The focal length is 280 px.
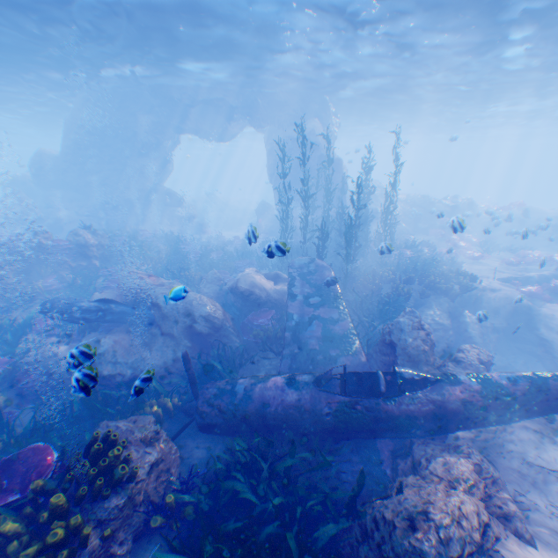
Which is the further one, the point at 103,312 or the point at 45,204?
the point at 45,204

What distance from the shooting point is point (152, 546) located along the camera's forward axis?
4.68m

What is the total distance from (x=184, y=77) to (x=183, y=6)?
368 inches

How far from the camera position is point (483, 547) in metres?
4.06

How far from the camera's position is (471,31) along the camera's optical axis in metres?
13.9

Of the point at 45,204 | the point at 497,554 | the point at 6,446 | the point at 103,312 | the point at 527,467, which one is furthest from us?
the point at 45,204

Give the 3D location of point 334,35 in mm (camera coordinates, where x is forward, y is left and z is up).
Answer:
(14296, -2797, 12379)

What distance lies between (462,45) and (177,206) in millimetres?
24578

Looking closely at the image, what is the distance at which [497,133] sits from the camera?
46.0 m

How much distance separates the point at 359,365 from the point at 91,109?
29500 mm

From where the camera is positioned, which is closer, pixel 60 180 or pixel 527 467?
pixel 527 467

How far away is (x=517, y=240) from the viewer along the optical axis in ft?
83.5

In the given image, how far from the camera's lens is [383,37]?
1448 centimetres

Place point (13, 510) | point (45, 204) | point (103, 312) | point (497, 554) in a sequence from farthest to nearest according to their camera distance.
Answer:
point (45, 204)
point (103, 312)
point (13, 510)
point (497, 554)

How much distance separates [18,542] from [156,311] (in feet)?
23.1

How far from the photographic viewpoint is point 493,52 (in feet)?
53.3

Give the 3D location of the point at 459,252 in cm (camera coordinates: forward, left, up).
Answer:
(2228, -1433, 212)

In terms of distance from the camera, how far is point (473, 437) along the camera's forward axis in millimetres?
6352

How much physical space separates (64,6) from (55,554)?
18.2 metres

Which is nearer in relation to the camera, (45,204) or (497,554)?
(497,554)

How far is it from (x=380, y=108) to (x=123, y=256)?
28665 millimetres

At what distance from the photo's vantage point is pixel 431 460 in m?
5.07

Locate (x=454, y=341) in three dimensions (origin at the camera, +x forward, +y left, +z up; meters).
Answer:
(13.43, -8.38, -3.01)
